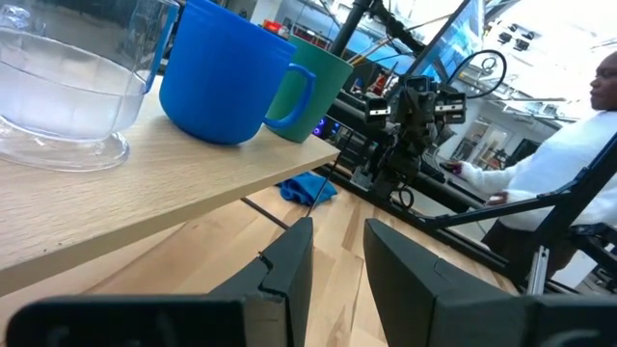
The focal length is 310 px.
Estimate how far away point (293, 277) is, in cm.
6.5
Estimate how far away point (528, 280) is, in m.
0.689
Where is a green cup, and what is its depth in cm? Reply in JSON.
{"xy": [324, 64], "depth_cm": 33.5}
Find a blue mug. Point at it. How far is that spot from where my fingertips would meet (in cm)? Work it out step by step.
Where the fingertips would meet: pixel (340, 230), depth ≈ 11.0 cm
Blue mug: pixel (229, 64), depth ≈ 21.4 cm
Forward = object depth - fingertip depth = 21.4 - 11.0 = 10.4 cm
Right of the fingertips ≈ -6.6 cm
Down from the fingertips ≈ -9.6 cm
Straight-line distance = sqrt(forward^2 + right^2 + down^2) = sqrt(10.4^2 + (-6.6)^2 + (-9.6)^2) = 15.6 cm
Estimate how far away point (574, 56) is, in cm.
418.9
